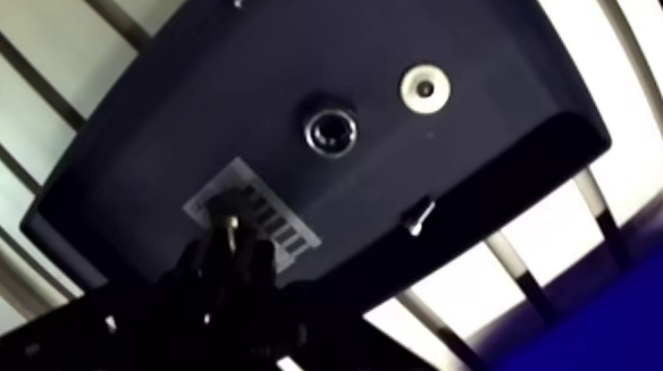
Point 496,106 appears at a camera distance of 15.2cm.
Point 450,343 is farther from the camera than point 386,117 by 6.7cm.
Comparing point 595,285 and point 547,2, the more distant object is point 595,285.
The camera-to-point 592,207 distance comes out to 18.4cm.
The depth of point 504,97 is 15.0cm.
